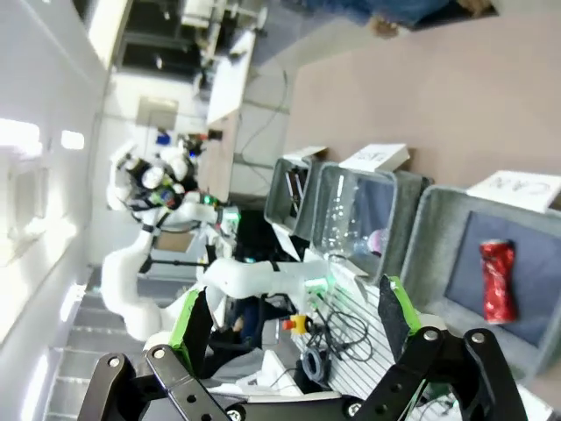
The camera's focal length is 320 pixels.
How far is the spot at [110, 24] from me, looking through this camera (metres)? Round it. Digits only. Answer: 4.2
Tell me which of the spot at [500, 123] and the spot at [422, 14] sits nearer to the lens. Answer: spot at [500, 123]
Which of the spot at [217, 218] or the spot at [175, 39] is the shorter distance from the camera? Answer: spot at [217, 218]
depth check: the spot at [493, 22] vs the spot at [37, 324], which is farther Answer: spot at [37, 324]
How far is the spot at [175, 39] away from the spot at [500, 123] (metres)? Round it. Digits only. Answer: 5.9
